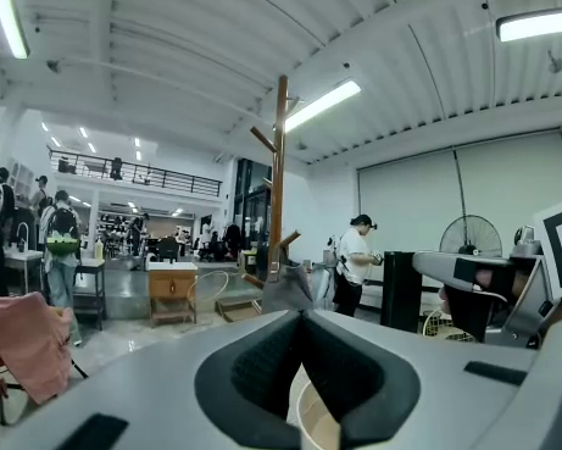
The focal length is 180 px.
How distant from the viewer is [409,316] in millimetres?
1877

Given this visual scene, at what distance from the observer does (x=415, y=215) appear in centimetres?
275.5

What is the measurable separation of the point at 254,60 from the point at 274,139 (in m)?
1.991

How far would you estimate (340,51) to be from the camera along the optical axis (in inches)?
56.79

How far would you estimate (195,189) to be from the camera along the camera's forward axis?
626.0 cm

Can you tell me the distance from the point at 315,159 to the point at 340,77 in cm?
246.7

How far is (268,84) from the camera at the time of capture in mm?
2077

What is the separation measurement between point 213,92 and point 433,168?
146.41 inches

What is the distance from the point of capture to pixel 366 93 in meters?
2.011

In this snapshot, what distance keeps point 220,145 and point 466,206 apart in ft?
14.600

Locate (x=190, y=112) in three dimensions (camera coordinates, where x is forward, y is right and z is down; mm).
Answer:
(2638, -1521, -1826)

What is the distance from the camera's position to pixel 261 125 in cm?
295.6

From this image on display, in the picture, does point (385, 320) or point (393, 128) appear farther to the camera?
point (393, 128)

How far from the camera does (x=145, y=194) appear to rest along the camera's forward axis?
18.688 ft

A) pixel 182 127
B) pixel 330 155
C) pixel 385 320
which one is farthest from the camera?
pixel 330 155

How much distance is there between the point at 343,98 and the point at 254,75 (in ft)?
3.772

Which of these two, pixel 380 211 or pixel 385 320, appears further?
pixel 380 211

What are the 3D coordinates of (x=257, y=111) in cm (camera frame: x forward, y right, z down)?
(255.0, -38.2, -172.3)

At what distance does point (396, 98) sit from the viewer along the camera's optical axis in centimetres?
196.2

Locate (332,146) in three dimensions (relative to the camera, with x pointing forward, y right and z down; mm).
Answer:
(3617, 1062, -1664)

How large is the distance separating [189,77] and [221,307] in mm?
3375

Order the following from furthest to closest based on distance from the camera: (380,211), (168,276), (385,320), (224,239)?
(224,239)
(380,211)
(168,276)
(385,320)

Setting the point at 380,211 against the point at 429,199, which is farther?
the point at 380,211
